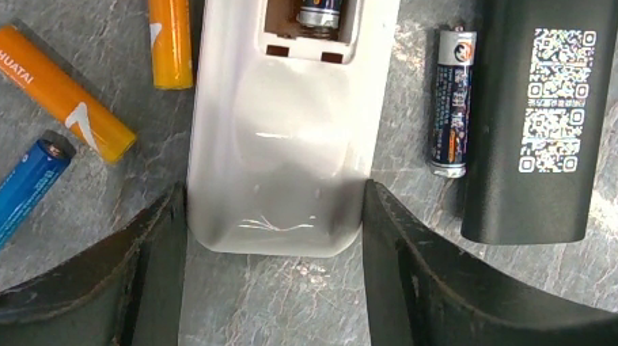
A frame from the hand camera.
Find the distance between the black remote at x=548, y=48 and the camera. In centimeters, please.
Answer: around 14.4 cm
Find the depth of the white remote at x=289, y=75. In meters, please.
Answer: around 0.131 m
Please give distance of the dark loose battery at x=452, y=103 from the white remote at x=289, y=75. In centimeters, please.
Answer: around 5.0 cm
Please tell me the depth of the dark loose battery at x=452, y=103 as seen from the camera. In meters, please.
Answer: around 0.150 m
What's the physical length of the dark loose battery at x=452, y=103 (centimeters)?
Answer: around 4.1 cm
